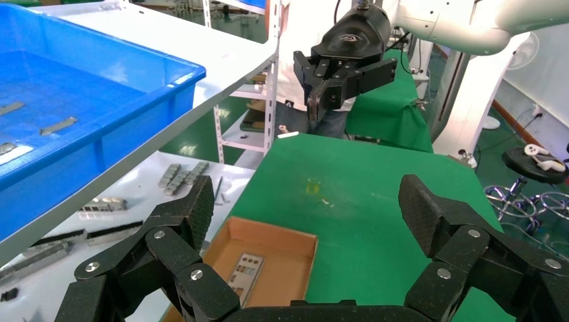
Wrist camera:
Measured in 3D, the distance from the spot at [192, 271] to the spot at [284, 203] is 0.603 m.
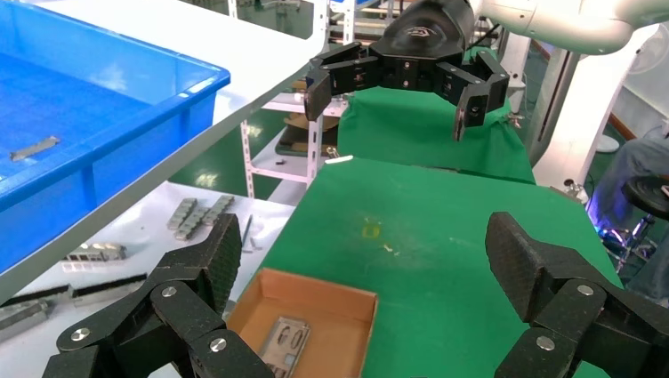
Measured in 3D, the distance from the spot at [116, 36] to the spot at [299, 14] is 4.761 m.
